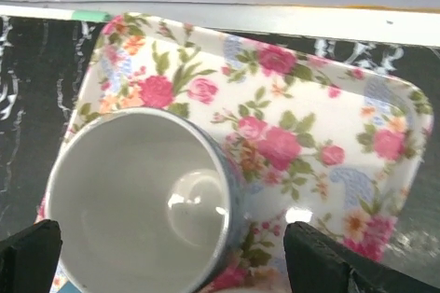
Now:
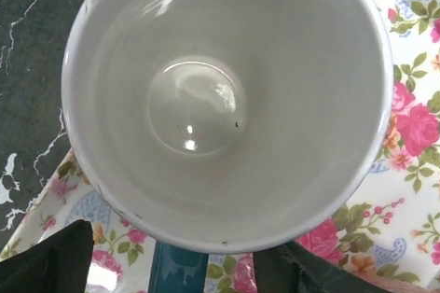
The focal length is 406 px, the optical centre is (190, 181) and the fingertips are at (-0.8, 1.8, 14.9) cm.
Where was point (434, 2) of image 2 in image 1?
[245, 50]
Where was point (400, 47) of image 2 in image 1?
[240, 91]
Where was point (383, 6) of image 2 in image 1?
[217, 67]
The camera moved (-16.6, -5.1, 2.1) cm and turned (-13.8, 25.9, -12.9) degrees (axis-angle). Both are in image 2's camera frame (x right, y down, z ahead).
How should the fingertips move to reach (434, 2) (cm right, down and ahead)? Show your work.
Same point in image 1: (245, 50)
Lens distortion: small
Without the rotation = (245, 50) rotated by (13.8, -25.9, 12.9) degrees = (98, -79)
Disparity in x = 98 − 434 = -336 px
Pixels from centre = 98 − 190 = -92 px
Depth = (focal length × move right − pixels from centre × move ahead) ÷ disparity = (406 × (-16.6) − (-92) × 2.1) ÷ (-336) = (-6739.6 − (-193.2)) ÷ (-336) = -6546.4 ÷ (-336) = 19.5 cm
Right of the camera ≈ 11.9 cm
Down from the camera ≈ -8.7 cm
Offset = (right, down, depth) − fingertips = (11.9, -8.7, 19.5) − (-0.8, 1.8, 14.9) = (12.7, -10.5, 4.6) cm
Between the fingers? no
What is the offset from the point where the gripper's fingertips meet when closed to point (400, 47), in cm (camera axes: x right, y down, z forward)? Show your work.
Same point in image 1: (240, 91)
Lens distortion: small
Without the rotation = (240, 91) rotated by (13.8, -25.9, 12.9) degrees = (82, -33)
Disparity in x = 82 − 400 = -318 px
Pixels from centre = 82 − 190 = -108 px
Depth = (focal length × move right − pixels from centre × move ahead) ÷ disparity = (406 × (-16.6) − (-108) × 2.1) ÷ (-318) = (-6739.6 − (-226.8)) ÷ (-318) = -6512.8 ÷ (-318) = 20.5 cm
Right of the camera ≈ 10.7 cm
Down from the camera ≈ -6.9 cm
Offset = (right, down, depth) − fingertips = (10.7, -6.9, 20.5) − (-0.8, 1.8, 14.9) = (11.5, -8.7, 5.6) cm
Between the fingers? no
